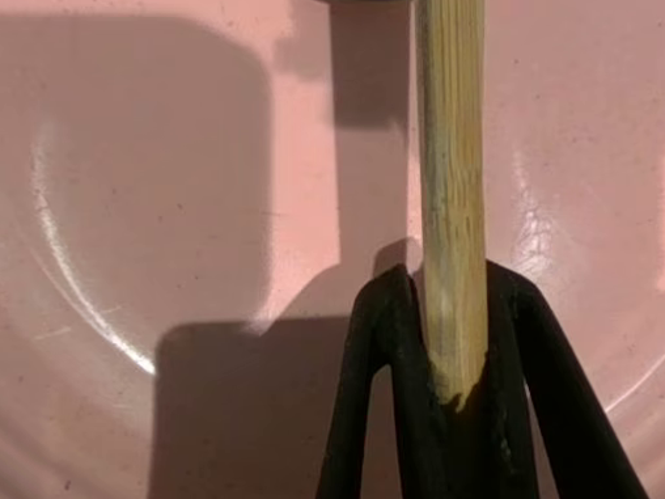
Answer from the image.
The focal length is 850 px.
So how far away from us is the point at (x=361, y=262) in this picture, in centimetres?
Close to 14.3 cm.
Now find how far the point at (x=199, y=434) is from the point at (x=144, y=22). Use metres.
About 0.068 m.
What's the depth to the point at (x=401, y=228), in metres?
About 0.144 m.
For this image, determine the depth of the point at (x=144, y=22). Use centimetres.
14.5 cm.
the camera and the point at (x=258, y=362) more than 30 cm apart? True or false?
False.
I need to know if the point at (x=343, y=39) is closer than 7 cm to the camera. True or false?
False.
